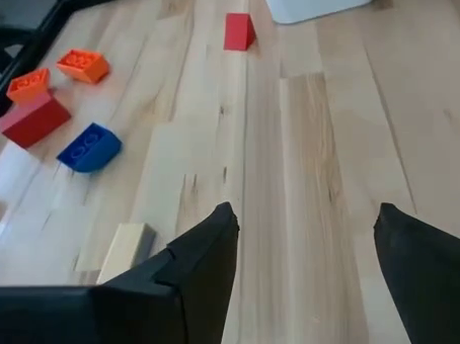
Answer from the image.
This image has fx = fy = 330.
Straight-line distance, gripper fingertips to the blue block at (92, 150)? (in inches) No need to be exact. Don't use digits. ten inches
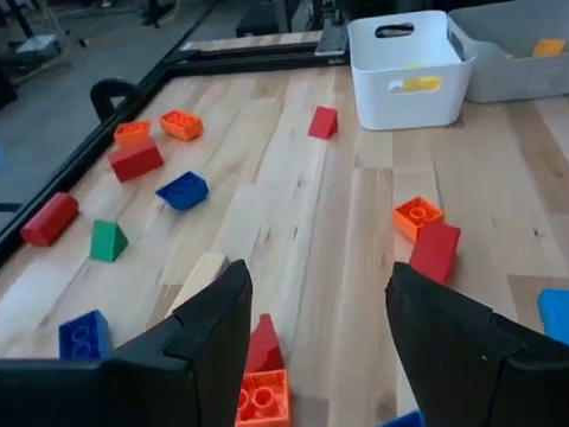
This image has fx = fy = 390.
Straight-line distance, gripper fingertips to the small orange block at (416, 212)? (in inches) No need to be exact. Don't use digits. ten inches
